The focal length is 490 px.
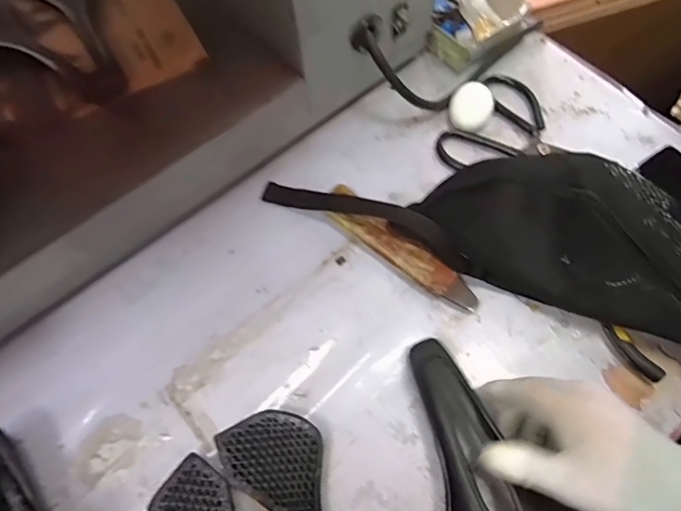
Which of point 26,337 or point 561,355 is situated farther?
point 26,337

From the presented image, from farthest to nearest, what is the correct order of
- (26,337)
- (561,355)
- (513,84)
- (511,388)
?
1. (513,84)
2. (26,337)
3. (561,355)
4. (511,388)

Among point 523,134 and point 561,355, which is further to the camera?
point 523,134

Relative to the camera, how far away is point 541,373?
43.1 centimetres

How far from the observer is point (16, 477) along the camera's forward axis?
0.400 meters

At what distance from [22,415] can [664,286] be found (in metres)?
0.570

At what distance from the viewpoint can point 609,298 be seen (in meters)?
0.419

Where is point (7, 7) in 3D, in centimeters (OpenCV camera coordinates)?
(-33.2, -24.9, 52.1)

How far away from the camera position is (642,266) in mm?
396

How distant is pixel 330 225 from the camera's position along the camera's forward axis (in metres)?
0.507

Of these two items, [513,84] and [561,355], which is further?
[513,84]

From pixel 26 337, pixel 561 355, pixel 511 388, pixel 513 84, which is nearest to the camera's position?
pixel 511 388

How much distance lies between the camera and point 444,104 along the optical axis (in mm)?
545

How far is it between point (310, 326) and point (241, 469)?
0.134 metres

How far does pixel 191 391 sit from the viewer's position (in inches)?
17.79

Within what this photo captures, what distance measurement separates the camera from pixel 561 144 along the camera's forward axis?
0.522 metres

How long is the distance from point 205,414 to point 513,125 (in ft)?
1.445

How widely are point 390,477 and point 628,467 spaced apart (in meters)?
0.185

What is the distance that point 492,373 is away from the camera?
17.09 inches

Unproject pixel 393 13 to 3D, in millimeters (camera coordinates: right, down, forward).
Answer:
(55, -248, 495)

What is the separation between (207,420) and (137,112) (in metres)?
0.290

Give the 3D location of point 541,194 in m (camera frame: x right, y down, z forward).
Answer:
(0.182, -0.055, 0.425)

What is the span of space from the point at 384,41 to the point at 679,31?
0.654 m
